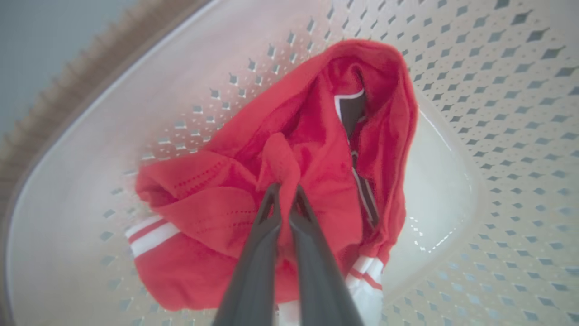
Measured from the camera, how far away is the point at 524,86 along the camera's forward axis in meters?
0.117

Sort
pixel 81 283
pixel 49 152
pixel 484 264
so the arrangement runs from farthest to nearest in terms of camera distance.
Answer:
pixel 484 264 → pixel 81 283 → pixel 49 152

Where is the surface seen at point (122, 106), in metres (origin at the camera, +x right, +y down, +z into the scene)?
(-0.082, -0.033, 0.104)

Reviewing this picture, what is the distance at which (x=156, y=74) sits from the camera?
105 millimetres

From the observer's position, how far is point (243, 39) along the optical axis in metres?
0.119

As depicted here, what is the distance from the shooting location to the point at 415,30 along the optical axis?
14.1 cm

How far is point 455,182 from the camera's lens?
0.185 metres

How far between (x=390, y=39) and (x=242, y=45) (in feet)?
0.352

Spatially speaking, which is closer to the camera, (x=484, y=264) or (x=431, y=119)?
(x=484, y=264)

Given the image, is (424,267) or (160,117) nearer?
(160,117)

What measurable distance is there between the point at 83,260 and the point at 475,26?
26.4 centimetres

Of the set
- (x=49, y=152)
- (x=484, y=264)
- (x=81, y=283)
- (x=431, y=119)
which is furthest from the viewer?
(x=431, y=119)

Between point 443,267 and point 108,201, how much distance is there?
0.248m

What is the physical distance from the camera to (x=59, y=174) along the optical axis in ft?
0.331

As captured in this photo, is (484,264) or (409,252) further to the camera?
(409,252)

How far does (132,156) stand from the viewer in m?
0.131

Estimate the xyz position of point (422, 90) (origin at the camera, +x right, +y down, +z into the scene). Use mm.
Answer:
(104, -66, 172)

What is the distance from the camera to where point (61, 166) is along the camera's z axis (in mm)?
99

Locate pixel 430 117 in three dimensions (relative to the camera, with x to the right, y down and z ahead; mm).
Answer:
(117, -46, 180)

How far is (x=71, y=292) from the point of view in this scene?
0.364 ft

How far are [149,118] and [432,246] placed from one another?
9.17 inches

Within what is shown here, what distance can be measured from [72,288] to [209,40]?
6.01 inches

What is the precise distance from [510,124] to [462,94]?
0.115ft
